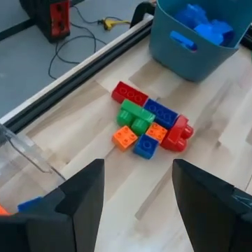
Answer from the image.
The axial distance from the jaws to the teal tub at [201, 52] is 13.9in.
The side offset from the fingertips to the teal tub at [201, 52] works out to 5.7in to the right.
